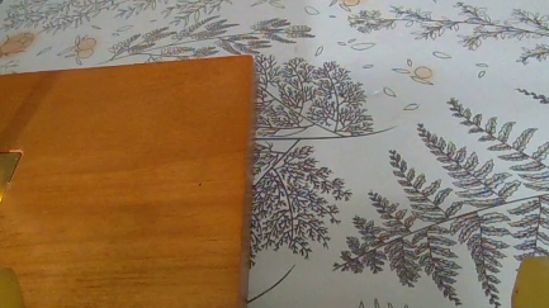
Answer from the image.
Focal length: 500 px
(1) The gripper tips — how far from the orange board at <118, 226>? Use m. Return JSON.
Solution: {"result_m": 0.092}
